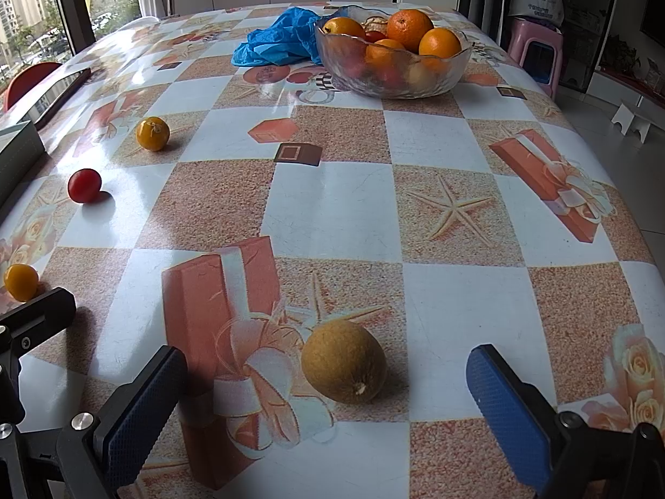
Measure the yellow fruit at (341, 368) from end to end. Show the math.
Actual size ≈ 2.4 cm
Edges: (327, 397), (362, 327)
Size in the image = sqrt((362 - 327)^2 + (397 - 327)^2) = 78 px
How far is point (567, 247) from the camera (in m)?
0.141
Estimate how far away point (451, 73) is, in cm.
20.1
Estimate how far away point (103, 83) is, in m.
0.301
